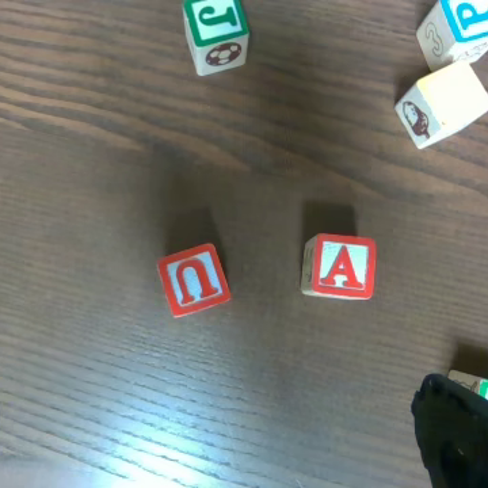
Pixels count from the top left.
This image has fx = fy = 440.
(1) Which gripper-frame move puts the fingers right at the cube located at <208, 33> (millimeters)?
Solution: 4 to the right, 70 up and 190 forward
